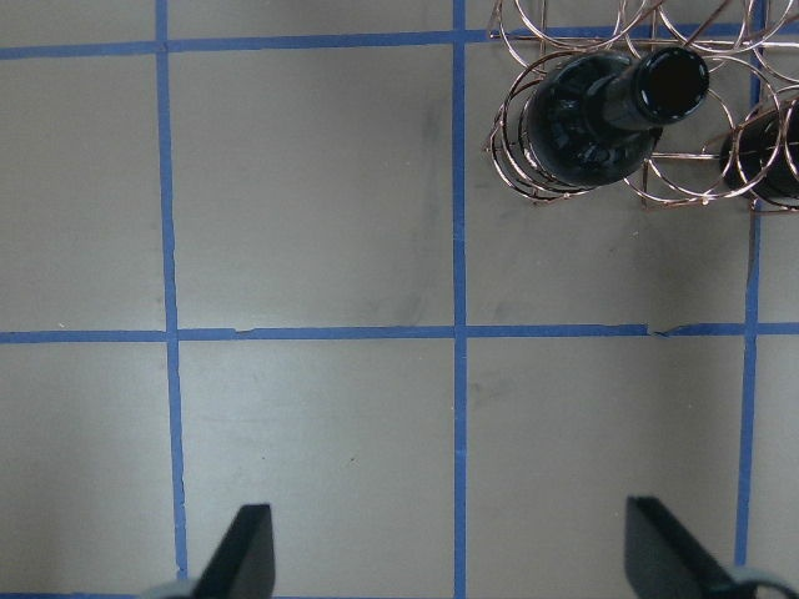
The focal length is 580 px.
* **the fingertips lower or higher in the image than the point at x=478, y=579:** Higher
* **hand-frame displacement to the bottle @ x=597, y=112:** Right: 8 centimeters, then up: 14 centimeters, then forward: 12 centimeters
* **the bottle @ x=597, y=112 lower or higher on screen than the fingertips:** Higher
